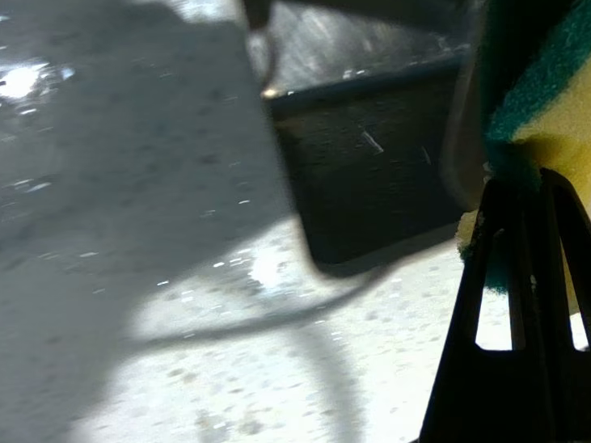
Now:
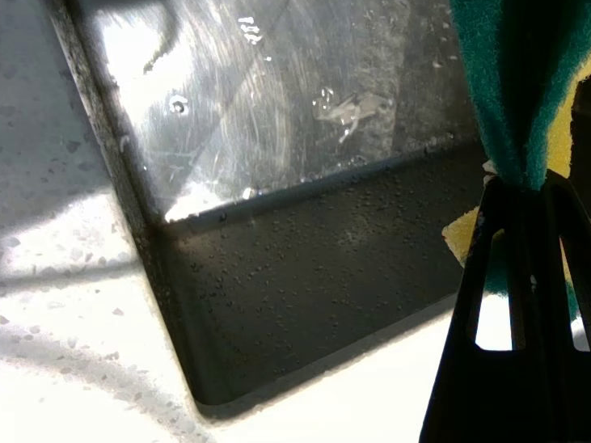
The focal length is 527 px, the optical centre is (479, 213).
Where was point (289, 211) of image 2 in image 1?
[395, 95]
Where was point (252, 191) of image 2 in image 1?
[352, 71]
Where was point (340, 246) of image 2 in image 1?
[457, 124]
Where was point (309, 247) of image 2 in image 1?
[421, 125]
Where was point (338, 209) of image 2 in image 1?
[449, 93]
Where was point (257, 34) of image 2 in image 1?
out of view
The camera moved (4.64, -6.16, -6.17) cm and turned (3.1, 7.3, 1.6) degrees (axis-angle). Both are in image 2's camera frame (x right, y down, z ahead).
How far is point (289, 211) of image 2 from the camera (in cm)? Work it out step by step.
Same point in image 1: (395, 95)
Lens distortion: small
With the camera's turn undone = (395, 95) rotated by (-3.1, -7.3, -1.6) degrees = (323, 125)
Disparity in y = 125 - 211 = -86 px
Pixels from centre = 125 - 213 = -88 px
Depth = (focal length × move down - pixels from centre × move ahead) / disparity = (527 × (-6.16) - (-88) × (-6.17)) / (-86) = (-3246.32 - 542.96) / (-86) = -3789.28 / (-86) = 44.1 cm
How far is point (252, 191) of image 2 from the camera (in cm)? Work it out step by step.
Same point in image 1: (352, 71)
Lens distortion: small
With the camera's turn undone = (352, 71) rotated by (-3.1, -7.3, -1.6) degrees = (277, 101)
Disparity in y = 101 - 191 = -90 px
Pixels from centre = 101 - 213 = -112 px
Depth = (focal length × move down - pixels from centre × move ahead) / disparity = (527 × (-6.16) - (-112) × (-6.17)) / (-90) = (-3246.32 - 691.04) / (-90) = -3937.36 / (-90) = 43.7 cm
